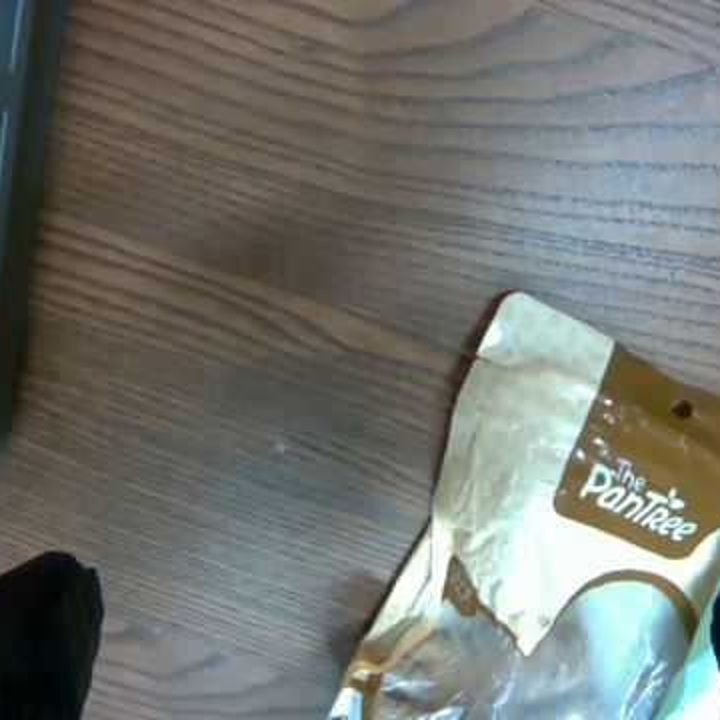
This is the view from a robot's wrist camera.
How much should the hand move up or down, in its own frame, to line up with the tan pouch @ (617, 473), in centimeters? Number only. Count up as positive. -6.3
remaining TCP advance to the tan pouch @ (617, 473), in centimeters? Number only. 11.6
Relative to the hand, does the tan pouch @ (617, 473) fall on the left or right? right
